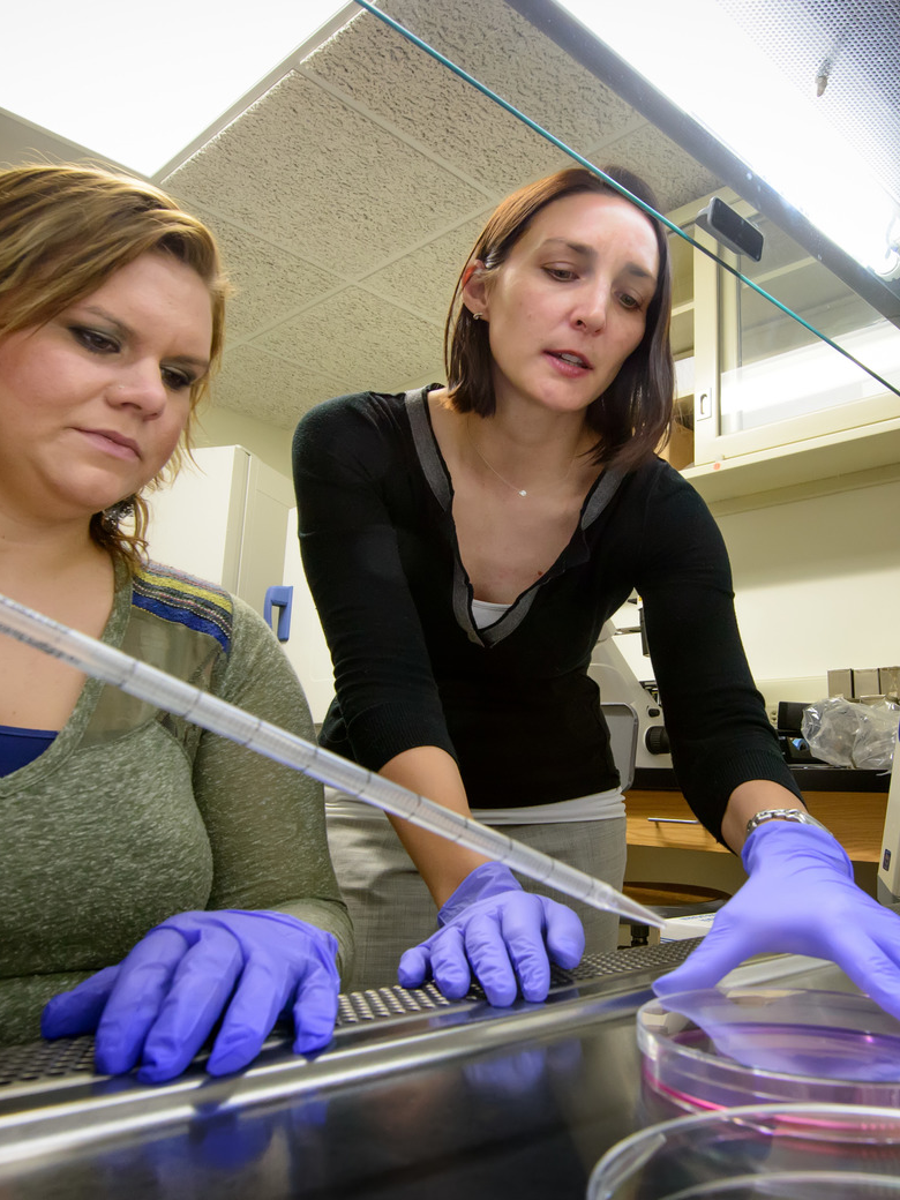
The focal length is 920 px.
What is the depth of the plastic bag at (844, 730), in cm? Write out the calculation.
Opposite edges: (801, 730), (897, 730)
Actual size ≈ 22.5 cm
Size in the image = 897 − 801 = 96 px
Depth = focal length × actual size / size in the image = 920 × 22.5 / 96 = 215.6 cm
